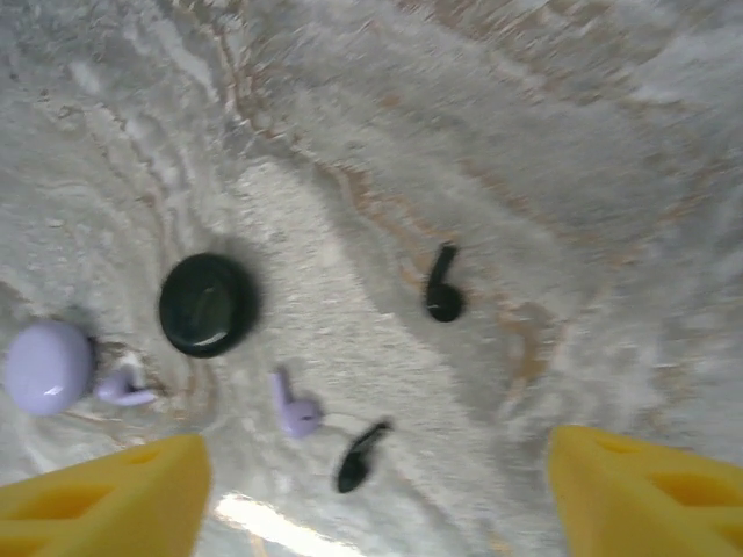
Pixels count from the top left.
1. Sweeping your eyes across the image from left to right, which do you reach first, the black earbud at pixel 445,301 or the lavender earbud at pixel 300,414?
The lavender earbud
2. If the photo were flipped upside down, which of the black earbud at pixel 445,301 or the lavender earbud at pixel 300,414 would end up nearer the top edge?
The lavender earbud
3. To set a cup at the far left of the pair in the image, next to which object should it go, the lavender earbud at pixel 300,414 or the black earbud at pixel 445,301?
The lavender earbud
